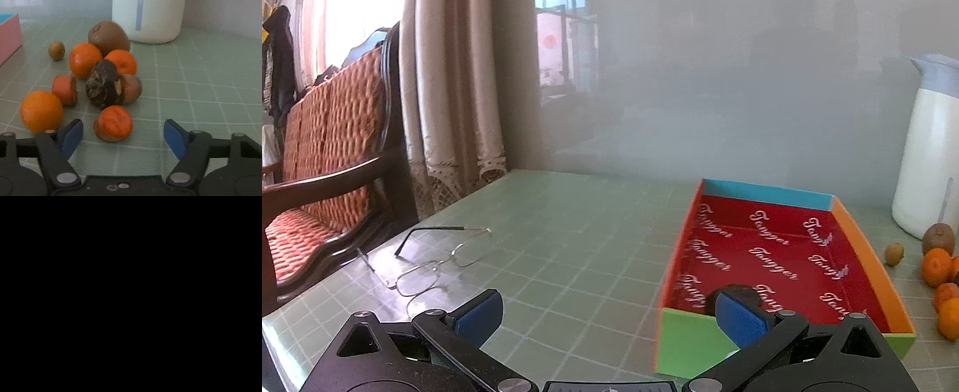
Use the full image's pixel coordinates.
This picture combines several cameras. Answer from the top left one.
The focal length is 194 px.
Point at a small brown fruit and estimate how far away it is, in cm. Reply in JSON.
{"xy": [56, 50], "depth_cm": 24.7}
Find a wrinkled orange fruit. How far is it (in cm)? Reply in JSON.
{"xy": [114, 126], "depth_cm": 15.0}
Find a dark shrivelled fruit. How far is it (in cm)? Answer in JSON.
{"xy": [104, 87], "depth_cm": 16.6}
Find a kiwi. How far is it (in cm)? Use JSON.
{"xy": [108, 38], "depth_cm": 22.3}
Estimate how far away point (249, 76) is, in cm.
25.0
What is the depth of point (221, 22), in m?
0.393
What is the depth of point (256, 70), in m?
0.267
